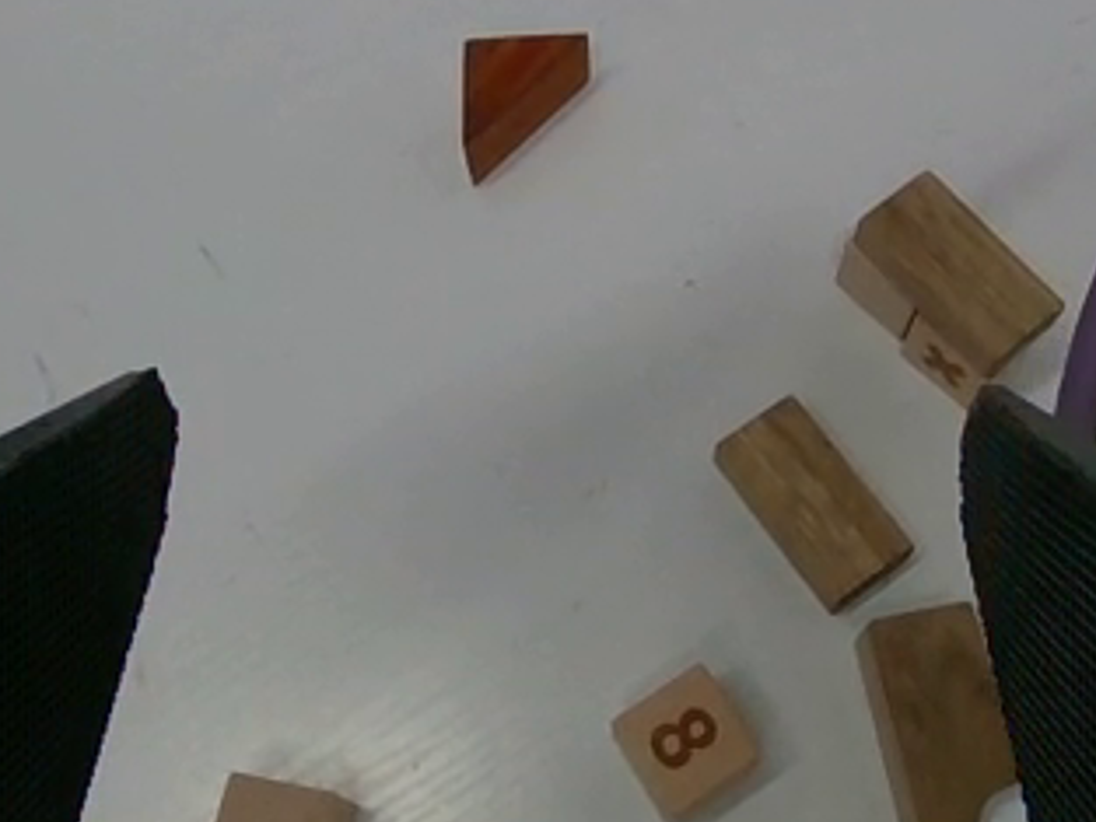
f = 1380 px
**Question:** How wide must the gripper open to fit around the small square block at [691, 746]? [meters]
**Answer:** Roughly 0.031m.

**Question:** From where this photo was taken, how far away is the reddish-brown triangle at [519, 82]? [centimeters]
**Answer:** The camera is 46.1cm from the reddish-brown triangle at [519, 82].

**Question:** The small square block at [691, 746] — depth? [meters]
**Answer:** Somewhere near 0.362m.

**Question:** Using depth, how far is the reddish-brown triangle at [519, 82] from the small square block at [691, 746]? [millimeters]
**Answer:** ~218mm

